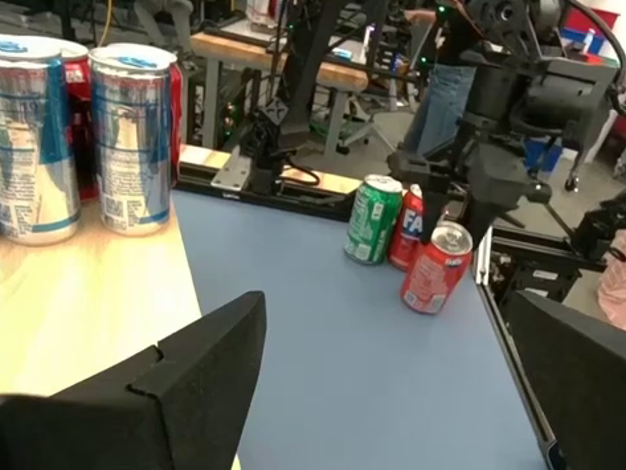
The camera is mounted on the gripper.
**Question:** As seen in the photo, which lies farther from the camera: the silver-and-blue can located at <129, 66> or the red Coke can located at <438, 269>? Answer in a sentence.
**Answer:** That would be the red Coke can.

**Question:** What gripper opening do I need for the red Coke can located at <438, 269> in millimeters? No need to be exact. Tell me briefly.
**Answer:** 63mm or so.

